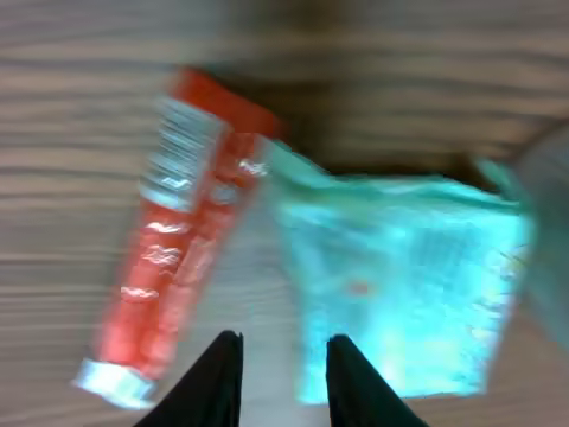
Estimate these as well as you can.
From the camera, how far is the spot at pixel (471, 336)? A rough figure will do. 14 cm
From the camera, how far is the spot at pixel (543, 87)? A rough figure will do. 12 cm
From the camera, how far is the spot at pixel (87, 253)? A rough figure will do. 14 cm
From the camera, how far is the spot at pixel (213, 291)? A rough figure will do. 16 cm
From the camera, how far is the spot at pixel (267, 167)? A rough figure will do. 12 cm
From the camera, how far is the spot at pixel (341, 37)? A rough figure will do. 11 cm
